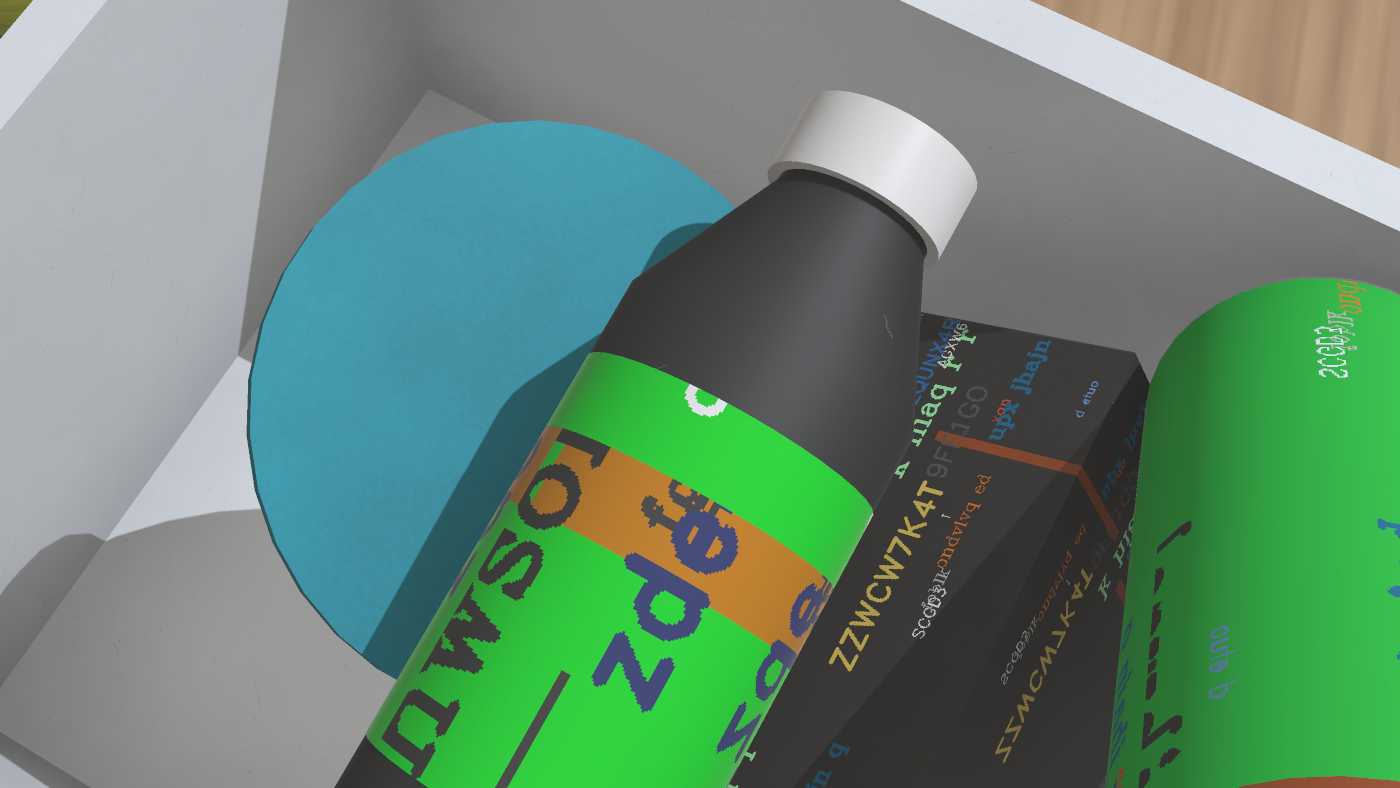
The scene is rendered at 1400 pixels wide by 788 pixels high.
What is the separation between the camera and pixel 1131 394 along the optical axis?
257mm

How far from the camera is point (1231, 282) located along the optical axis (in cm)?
27.2

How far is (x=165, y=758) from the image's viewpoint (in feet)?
1.05

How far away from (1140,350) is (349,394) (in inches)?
6.46

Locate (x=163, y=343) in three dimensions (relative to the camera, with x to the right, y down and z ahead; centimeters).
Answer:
(-11.3, -1.1, 31.9)

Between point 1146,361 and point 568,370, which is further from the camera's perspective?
point 1146,361

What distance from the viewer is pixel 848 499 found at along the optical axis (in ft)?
0.69

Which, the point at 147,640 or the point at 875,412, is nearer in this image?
the point at 875,412

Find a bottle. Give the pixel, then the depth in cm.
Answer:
(691, 486), 20.1 cm

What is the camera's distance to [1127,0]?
39.4 centimetres

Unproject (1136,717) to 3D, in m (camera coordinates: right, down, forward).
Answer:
(0.051, 0.038, 0.175)

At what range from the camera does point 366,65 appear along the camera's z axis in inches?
13.48

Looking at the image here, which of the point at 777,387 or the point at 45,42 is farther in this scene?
the point at 45,42

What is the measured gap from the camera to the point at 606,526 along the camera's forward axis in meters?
0.20

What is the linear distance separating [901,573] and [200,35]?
0.526 ft

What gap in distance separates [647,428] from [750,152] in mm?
132

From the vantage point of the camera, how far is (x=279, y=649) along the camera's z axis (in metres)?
0.33

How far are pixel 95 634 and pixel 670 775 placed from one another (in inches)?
7.18
